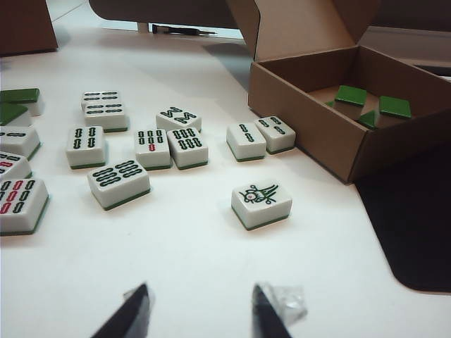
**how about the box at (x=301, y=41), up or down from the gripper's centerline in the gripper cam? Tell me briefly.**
The gripper should go up.

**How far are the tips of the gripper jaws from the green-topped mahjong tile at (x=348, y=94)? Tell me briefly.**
About 342 mm.

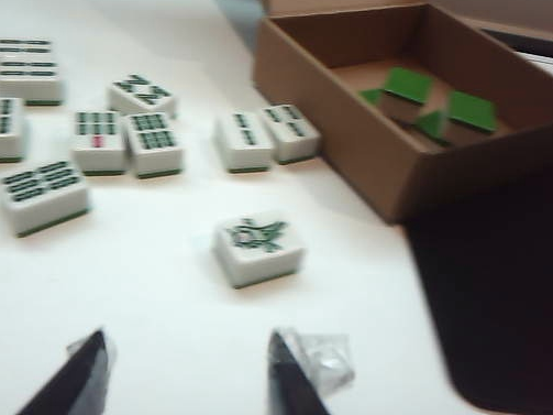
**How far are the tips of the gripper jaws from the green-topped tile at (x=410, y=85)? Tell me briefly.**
About 337 mm.

